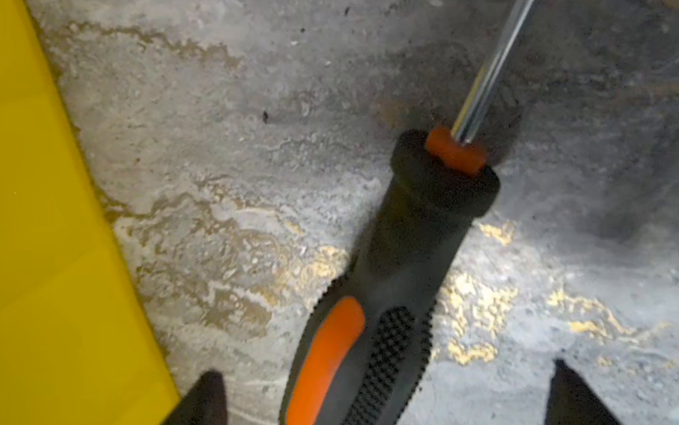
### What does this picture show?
A screwdriver with a black and orange handle lies on a mottled grey surface with gold-coloured patches, beside a bright yellow object at the left edge.

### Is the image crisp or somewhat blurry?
Somewhat blurry

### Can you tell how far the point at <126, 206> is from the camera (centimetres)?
16.9 cm

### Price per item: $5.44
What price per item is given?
$5.44

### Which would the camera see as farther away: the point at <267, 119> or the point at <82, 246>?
the point at <82, 246>

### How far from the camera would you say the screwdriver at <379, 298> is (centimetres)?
11.9 cm

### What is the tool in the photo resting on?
The tool is resting on a mottled grey surface.

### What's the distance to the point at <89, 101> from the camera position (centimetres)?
15.9 cm

